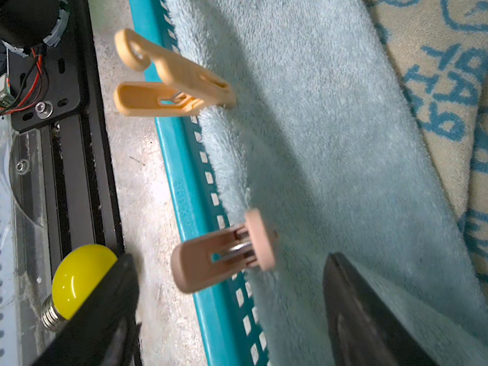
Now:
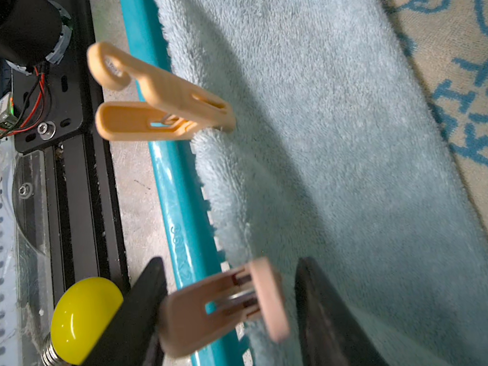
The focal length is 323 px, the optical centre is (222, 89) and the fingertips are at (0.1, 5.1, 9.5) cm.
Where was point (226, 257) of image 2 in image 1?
[228, 216]
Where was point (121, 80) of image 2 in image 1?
[142, 62]
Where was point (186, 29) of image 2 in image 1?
[192, 15]
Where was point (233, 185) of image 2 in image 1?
[235, 155]
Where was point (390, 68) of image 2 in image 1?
[369, 52]
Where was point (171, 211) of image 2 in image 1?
[176, 179]
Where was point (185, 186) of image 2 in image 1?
[189, 157]
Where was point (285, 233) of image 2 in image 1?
[280, 197]
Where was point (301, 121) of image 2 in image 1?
[292, 99]
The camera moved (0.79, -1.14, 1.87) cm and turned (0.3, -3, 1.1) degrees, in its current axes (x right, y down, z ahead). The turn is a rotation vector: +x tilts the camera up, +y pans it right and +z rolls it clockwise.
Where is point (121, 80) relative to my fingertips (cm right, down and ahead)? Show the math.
Same point in image 1: (142, 62)
Lens distortion: small
With the camera's turn undone = (142, 62) rotated by (-0.3, 3, -1.1) degrees = (159, 65)
Disparity in x = 159 - 121 = 38 px
Pixels from centre = 159 - 222 = -63 px
Depth = (focal length * move right - pixels from centre * move ahead) / disparity = (323 * 0.79 - (-63) * 1.87) / 38 = (255.17 - (-117.81)) / 38 = 372.98 / 38 = 9.8 cm
Right of the camera = (x - centre x) * depth / focal length = (121 - 222) * 9.8 / 323 = -3.1 cm
Down from the camera = (y - centre y) * depth / focal length = (80 - 89) * 9.8 / 323 = -0.3 cm
Offset = (right, down, depth) - fingertips = (-3.1, -0.3, 9.8) - (0.1, 5.1, 9.5) = (-3.2, -5.4, 0.3) cm
Between the fingers? no
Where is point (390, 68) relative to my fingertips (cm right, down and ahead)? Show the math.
Same point in image 1: (369, 52)
Lens distortion: small, but non-square pixels can throw off triangulation
Estimated depth: about 17.5 cm
Right of the camera = (x - centre x) * depth / focal length = (390 - 222) * 17.5 / 323 = 9.1 cm
Down from the camera = (y - centre y) * depth / focal length = (68 - 89) * 17.5 / 323 = -1.1 cm
Offset = (right, down, depth) - fingertips = (9.1, -1.1, 17.5) - (0.1, 5.1, 9.5) = (9.0, -6.2, 8.0) cm
Between the fingers? no
